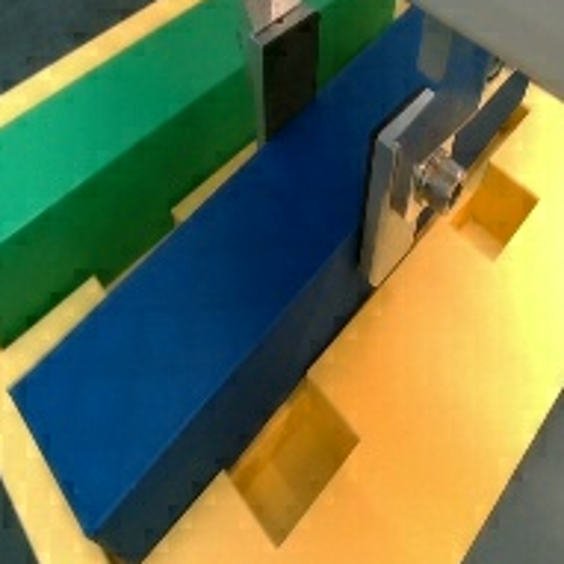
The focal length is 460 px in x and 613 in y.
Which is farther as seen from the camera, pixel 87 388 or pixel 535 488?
pixel 535 488

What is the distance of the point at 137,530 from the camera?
105 mm

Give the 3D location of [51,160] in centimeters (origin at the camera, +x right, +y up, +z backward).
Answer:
(-7.4, 2.9, -15.1)

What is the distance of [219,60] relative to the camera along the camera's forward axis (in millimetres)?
173

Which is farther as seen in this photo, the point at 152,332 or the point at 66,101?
the point at 66,101

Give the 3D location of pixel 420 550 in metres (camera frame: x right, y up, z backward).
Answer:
(0.036, -0.053, -0.118)

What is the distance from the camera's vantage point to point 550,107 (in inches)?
7.61

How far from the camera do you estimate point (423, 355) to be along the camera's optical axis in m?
0.143

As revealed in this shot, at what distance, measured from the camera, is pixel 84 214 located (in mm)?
153

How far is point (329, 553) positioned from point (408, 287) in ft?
0.230

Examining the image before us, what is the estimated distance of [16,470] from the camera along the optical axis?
13.3 centimetres

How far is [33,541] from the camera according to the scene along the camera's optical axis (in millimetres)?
124

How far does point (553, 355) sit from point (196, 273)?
111 mm

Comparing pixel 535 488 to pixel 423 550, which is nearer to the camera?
pixel 423 550

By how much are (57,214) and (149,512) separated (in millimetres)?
79

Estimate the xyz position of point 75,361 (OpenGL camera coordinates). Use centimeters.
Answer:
(-4.7, -1.4, -10.6)

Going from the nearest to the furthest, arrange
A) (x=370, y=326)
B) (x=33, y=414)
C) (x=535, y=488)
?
(x=33, y=414), (x=370, y=326), (x=535, y=488)

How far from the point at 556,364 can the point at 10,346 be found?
176 mm

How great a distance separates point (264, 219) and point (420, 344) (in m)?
0.059

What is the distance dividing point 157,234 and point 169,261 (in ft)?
0.211

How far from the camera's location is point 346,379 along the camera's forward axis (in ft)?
0.462

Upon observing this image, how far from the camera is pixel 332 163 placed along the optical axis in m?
0.136

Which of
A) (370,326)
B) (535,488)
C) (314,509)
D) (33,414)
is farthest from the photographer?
(535,488)
